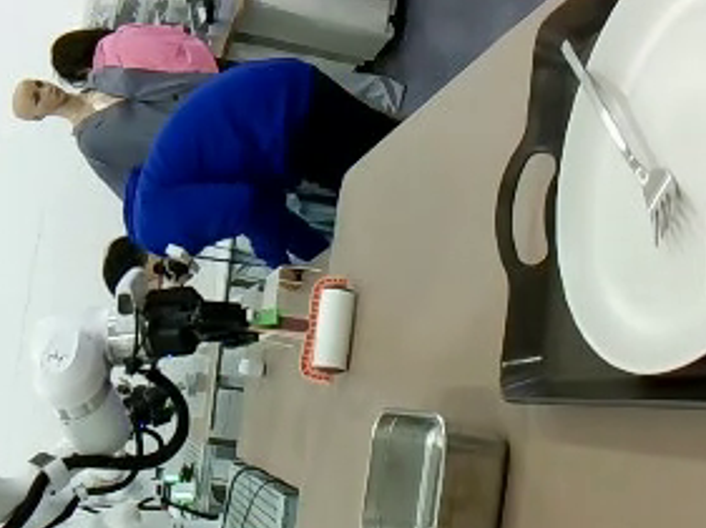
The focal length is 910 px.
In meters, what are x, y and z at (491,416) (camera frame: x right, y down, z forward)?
(0.109, 0.119, 0.709)

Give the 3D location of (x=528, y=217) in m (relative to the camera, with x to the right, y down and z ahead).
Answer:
(0.139, -0.038, 0.714)

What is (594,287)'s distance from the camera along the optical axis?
21.57 inches

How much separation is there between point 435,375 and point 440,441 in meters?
0.185

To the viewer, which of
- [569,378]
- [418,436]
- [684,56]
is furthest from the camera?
[418,436]

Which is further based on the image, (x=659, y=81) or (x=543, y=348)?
(x=543, y=348)

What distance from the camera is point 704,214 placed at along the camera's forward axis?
1.512 feet

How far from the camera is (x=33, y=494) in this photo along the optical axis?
1088 millimetres

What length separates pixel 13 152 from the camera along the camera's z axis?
4258mm

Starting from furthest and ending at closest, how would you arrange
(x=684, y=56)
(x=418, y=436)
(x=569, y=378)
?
(x=418, y=436)
(x=569, y=378)
(x=684, y=56)

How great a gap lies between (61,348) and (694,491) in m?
0.902

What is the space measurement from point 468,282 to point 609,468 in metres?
0.302

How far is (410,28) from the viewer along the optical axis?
442.3cm

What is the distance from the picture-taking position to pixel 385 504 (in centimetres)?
79.6

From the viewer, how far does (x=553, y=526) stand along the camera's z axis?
22.81 inches

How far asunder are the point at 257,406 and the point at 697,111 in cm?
253.0

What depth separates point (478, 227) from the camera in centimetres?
81.5

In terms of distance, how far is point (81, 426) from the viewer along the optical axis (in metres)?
1.164

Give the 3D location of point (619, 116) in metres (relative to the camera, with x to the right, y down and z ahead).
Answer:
(0.167, -0.094, 0.555)

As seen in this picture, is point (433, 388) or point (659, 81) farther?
point (433, 388)

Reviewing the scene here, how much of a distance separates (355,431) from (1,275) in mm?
3585

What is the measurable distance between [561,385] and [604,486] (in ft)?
0.274

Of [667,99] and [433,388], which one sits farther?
[433,388]
